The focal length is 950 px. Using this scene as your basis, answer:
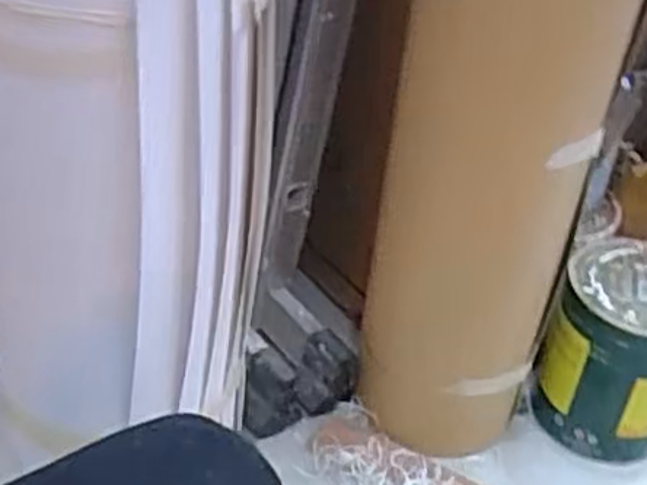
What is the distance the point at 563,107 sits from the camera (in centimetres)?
87.8

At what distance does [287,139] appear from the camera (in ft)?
3.376

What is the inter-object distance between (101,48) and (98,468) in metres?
0.293

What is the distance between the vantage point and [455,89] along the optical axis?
0.931 metres

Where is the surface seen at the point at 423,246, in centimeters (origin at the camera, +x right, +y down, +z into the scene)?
(10.7, 0.4, 102.3)

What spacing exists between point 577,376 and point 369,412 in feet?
0.763

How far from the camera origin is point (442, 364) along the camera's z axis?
1.012 m

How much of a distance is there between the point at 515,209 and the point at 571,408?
0.256 meters

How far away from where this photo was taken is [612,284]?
102.5cm

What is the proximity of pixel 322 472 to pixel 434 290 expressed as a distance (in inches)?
8.91

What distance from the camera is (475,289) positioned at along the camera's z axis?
3.266ft

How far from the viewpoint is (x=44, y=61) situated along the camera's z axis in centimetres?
64.3

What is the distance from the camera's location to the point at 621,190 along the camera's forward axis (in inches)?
44.67

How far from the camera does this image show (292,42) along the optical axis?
959mm

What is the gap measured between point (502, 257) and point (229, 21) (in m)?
0.430

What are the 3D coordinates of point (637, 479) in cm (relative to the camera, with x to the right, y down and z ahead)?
(34.9, 26.3, 106.5)

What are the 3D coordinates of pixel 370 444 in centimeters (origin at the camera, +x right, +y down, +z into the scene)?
(5.1, 21.7, 103.0)

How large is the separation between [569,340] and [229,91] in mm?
515
